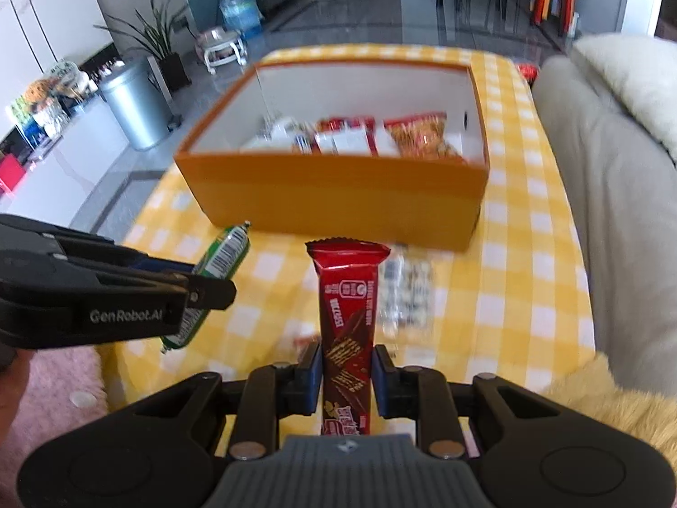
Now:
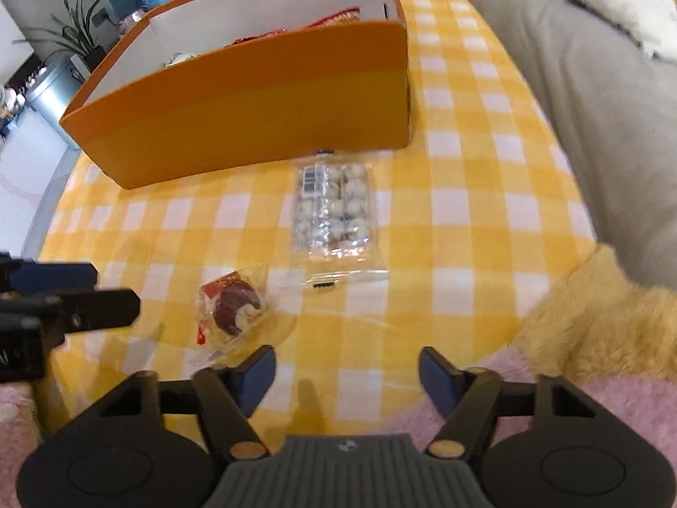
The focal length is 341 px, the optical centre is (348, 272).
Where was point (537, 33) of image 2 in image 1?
[588, 142]
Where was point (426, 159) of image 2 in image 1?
[479, 267]
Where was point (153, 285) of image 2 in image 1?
[238, 322]
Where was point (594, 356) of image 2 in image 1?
hidden
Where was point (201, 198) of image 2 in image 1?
[291, 258]
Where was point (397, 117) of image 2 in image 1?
[464, 232]
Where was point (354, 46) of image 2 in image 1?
[447, 177]
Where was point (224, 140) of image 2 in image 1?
[322, 217]
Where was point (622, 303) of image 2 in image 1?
[606, 400]
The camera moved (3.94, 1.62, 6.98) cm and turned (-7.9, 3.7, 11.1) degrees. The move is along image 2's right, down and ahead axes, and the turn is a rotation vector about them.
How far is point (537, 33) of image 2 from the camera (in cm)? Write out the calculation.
In image 1: (588, 142)
Lens distortion: too large to triangulate
Depth by eye ≈ 41.3 cm
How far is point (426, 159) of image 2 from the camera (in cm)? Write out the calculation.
In image 1: (479, 267)
Lens distortion: too large to triangulate
Depth by eye ≈ 25.0 cm
